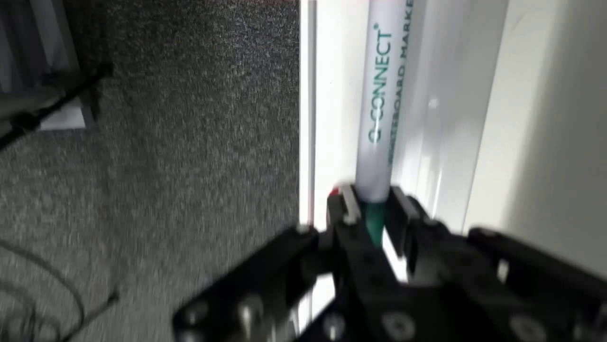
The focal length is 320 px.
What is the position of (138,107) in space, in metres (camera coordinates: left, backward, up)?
(0.399, -0.808, 0.158)

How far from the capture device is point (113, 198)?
2.950 feet

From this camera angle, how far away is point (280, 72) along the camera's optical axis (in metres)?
0.821

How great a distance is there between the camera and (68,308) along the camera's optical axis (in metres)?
1.031

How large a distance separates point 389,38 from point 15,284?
50.25 inches

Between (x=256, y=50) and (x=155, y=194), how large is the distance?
483 millimetres

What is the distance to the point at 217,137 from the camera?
86.8 centimetres

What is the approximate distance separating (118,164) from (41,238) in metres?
0.330

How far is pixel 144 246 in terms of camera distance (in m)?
0.976

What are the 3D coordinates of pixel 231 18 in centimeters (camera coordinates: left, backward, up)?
(15.6, -75.4, 35.3)

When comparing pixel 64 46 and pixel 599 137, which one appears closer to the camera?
pixel 599 137

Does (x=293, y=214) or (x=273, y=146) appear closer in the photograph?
(x=273, y=146)

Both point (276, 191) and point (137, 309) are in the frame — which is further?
point (137, 309)

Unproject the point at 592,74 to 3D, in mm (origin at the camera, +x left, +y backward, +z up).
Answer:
(-356, -394, 116)

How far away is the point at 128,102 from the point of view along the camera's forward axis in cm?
80.1

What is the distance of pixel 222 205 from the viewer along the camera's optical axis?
3.134ft

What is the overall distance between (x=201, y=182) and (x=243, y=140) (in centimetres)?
17.0

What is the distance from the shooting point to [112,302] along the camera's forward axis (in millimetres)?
1047

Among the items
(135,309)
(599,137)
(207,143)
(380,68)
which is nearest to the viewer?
(380,68)

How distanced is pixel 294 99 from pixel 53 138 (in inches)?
24.10

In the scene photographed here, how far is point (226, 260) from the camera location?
3.406 ft

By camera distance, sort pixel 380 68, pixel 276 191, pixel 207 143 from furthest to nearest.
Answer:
pixel 276 191 → pixel 207 143 → pixel 380 68

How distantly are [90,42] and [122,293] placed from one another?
0.751 meters
